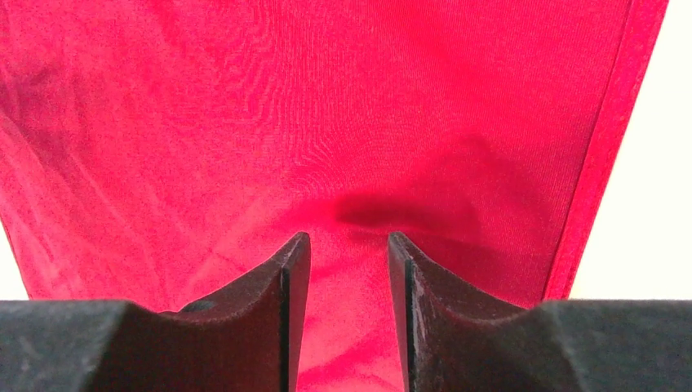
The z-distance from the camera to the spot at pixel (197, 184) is 0.199 m.
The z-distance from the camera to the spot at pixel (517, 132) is 0.118 m.
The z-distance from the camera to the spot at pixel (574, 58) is 0.105 m.
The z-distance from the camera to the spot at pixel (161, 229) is 0.229 m.
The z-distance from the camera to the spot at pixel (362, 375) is 0.189 m.
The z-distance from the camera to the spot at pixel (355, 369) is 0.190 m.
